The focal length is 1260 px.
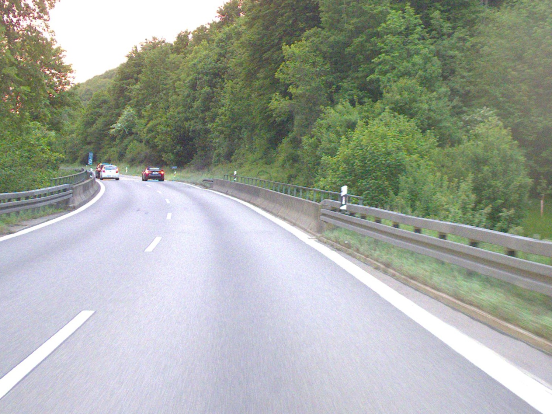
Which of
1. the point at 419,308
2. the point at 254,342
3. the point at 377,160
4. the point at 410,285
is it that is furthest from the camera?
the point at 377,160

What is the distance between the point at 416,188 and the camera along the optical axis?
64604 millimetres

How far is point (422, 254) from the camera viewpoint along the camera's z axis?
21.2m

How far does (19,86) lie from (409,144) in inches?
812

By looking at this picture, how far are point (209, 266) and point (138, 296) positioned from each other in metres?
5.53

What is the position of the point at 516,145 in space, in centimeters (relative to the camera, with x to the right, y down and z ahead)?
(1365, -350, 7180)

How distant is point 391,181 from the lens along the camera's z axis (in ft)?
216

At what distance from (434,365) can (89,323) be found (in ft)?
14.5

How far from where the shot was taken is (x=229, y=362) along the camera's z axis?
1081cm

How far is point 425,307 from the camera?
51.8 feet

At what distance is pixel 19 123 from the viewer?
5790 centimetres

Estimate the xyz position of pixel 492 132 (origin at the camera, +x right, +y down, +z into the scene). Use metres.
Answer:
(12.44, -4.24, 72.75)

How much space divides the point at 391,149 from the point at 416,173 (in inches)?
71.4

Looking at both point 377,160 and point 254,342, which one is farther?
point 377,160

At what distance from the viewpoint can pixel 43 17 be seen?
59952mm

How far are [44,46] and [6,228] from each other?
92.3ft

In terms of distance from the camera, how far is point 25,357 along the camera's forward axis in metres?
11.1

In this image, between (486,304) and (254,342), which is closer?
(254,342)

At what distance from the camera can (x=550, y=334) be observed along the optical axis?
11965 mm

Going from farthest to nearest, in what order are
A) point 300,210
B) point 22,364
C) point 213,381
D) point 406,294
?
point 300,210
point 406,294
point 22,364
point 213,381

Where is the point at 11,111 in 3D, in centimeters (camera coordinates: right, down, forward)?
(-1225, -441, 5843)

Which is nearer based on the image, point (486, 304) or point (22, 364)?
point (22, 364)

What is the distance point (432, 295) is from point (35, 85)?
3615cm
